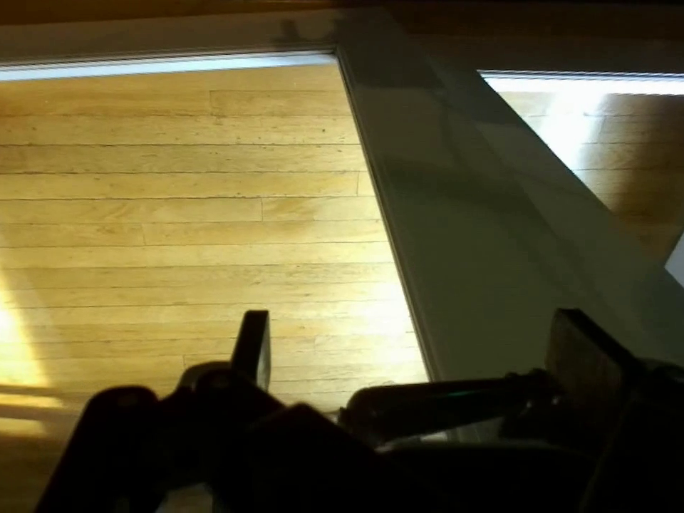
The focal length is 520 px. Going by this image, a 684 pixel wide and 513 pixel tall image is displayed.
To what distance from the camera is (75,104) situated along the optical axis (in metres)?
1.077

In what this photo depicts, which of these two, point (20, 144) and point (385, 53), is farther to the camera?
point (20, 144)

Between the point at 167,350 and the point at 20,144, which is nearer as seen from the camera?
the point at 20,144

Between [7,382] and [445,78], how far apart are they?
1613mm

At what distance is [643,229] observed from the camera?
4.745 ft

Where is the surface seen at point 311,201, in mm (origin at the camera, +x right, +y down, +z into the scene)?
(-77, -134, 1284)

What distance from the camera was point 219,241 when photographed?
1332 mm

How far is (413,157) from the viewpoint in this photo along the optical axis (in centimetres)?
51.9

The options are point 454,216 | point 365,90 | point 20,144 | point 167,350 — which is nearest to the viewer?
point 454,216

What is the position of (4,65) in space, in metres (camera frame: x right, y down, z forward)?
(-0.545, -0.308, 0.821)

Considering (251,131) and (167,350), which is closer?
(251,131)

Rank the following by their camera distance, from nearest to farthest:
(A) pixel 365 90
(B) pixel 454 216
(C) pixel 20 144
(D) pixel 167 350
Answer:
(B) pixel 454 216 < (A) pixel 365 90 < (C) pixel 20 144 < (D) pixel 167 350

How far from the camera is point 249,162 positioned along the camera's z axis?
120.2 cm

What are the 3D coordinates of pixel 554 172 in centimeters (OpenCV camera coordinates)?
(20.2, -8.0, 51.0)

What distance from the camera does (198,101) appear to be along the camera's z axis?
1.101 metres

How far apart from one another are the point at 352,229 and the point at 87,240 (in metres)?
0.674

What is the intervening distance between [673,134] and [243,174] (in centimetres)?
102.3

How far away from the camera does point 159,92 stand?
1080 mm

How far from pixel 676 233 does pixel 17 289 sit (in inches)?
70.33

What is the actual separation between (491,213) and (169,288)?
1.146 m

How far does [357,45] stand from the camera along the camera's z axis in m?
0.789

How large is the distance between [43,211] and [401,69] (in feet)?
3.175

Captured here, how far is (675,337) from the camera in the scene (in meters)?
0.348
